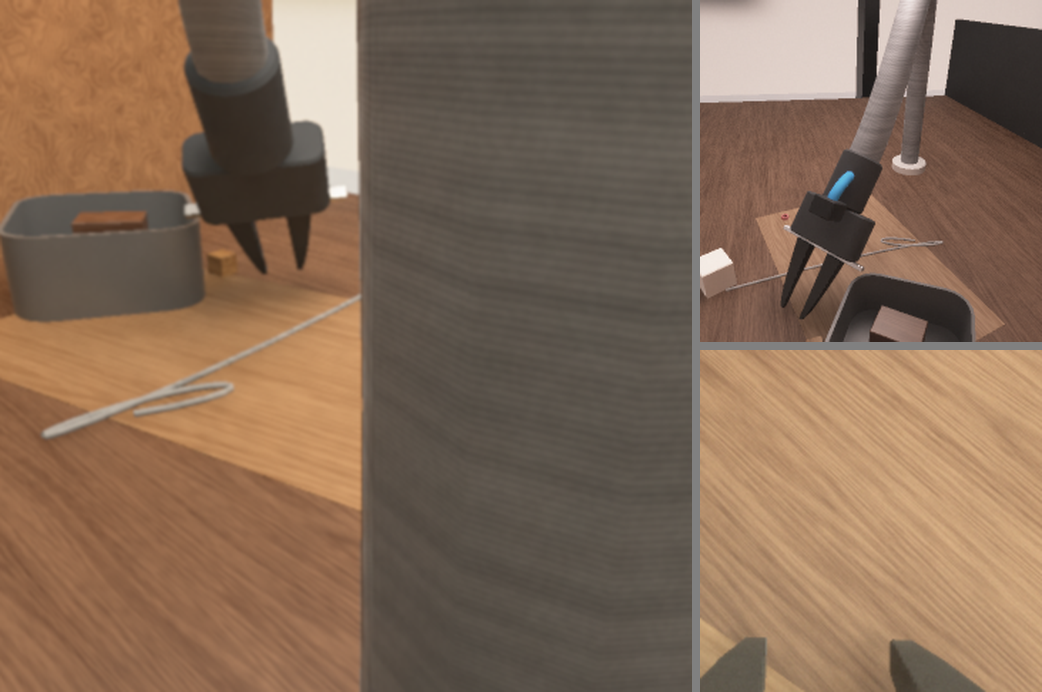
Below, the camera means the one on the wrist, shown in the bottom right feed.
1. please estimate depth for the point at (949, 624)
Around 0.173 m
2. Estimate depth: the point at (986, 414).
Around 0.210 m
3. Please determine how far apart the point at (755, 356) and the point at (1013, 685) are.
Around 0.123 m
